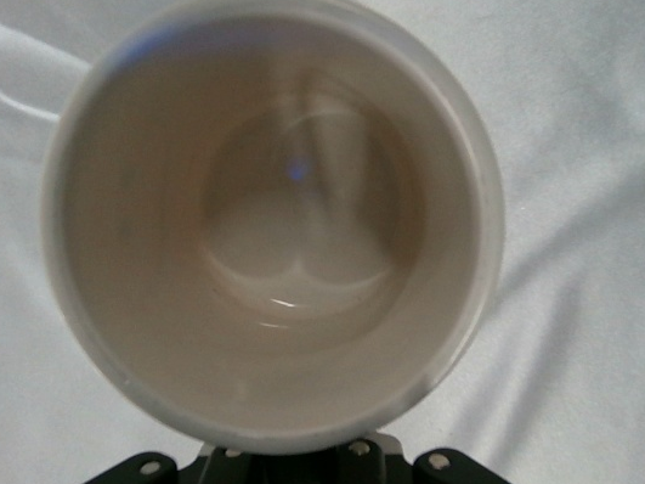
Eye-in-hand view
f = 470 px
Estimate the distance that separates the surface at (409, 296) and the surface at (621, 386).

10.7 cm.

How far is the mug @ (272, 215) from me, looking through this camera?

18.1 cm.

